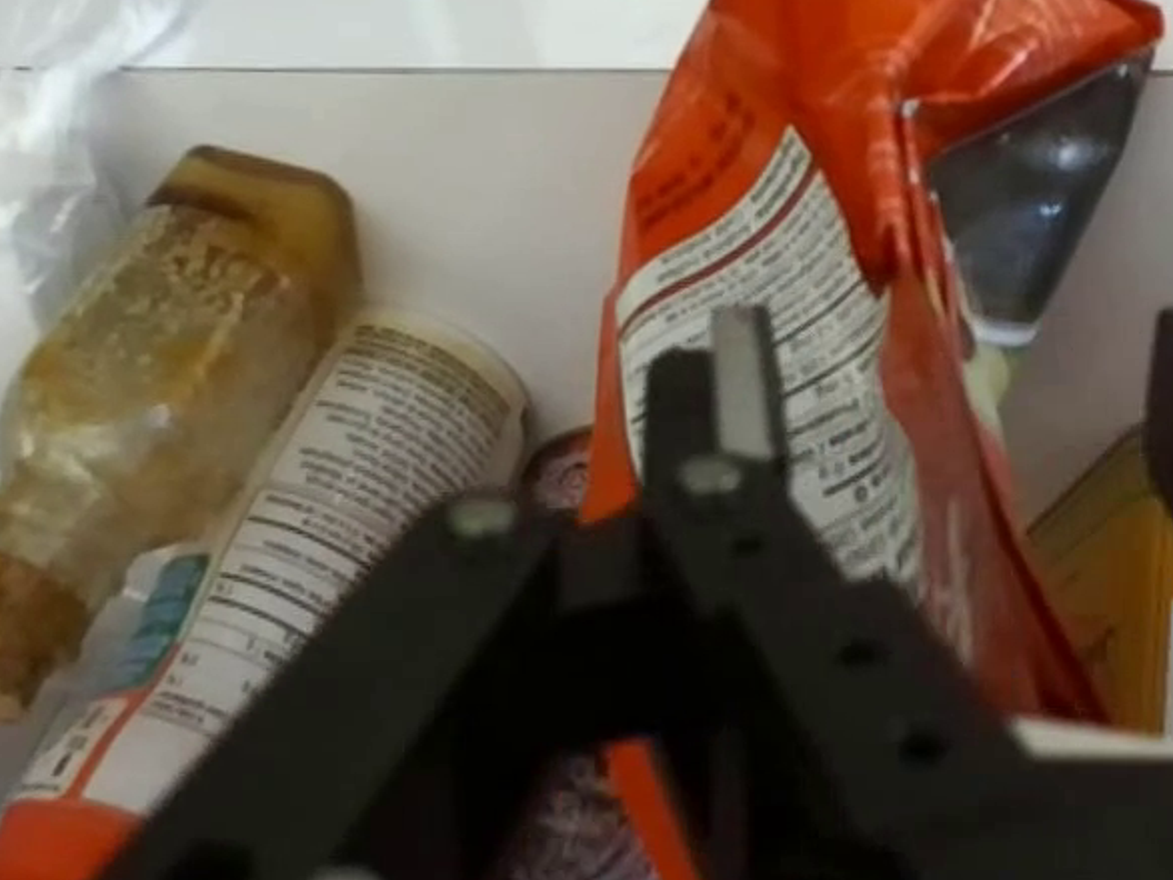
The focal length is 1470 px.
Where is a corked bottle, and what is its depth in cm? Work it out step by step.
Location: (161, 379)
Opposite edges: (22, 368), (229, 500)
Size in pixels = √((229 - 22)² + (500 - 368)²) = 246 px
Actual size ≈ 4.6 cm
Depth = focal length × actual size / size in pixels = 1470 × 4.6 / 246 = 27.5 cm
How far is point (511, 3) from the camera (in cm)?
29.2
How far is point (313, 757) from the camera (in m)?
0.093
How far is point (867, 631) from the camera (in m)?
0.099
